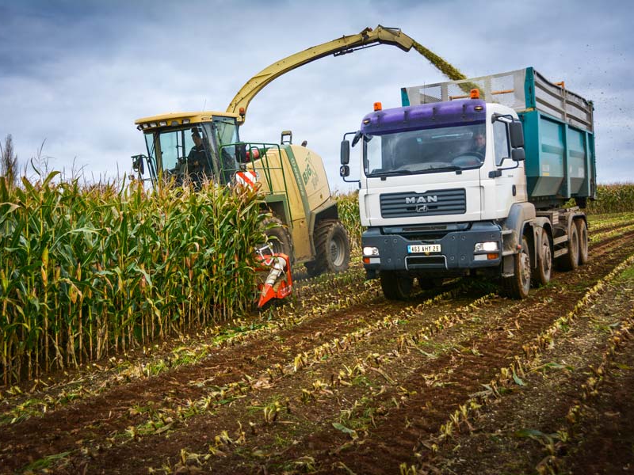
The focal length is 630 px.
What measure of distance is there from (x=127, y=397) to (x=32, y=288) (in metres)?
1.49

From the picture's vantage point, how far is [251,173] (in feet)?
35.9

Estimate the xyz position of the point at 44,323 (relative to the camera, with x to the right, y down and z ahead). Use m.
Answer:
(-2.58, 0.81, 5.94)

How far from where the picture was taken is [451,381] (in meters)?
5.18

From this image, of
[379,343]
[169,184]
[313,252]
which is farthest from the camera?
[313,252]

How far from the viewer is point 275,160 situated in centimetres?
1201

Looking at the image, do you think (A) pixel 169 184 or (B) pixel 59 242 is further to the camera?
(A) pixel 169 184

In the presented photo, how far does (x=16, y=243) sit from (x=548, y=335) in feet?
17.2

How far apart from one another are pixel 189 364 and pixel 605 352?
3.91m

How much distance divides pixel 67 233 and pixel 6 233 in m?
0.55

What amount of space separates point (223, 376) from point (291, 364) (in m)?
0.67

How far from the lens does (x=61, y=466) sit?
3838mm

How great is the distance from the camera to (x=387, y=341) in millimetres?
6712

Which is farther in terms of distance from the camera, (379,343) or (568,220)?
(568,220)

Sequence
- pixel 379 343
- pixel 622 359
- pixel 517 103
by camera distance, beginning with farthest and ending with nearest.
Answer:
1. pixel 517 103
2. pixel 379 343
3. pixel 622 359

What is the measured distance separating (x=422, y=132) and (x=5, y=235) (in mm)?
5381

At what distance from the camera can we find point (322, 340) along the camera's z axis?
270 inches

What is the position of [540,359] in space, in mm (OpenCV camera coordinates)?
(2014, 1102, 5695)

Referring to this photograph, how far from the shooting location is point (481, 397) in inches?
185

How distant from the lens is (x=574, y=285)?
394 inches

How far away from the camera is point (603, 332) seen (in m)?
6.66

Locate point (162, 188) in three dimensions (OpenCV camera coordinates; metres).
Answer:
(-2.00, -0.64, 8.16)

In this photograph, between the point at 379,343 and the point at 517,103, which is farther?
the point at 517,103
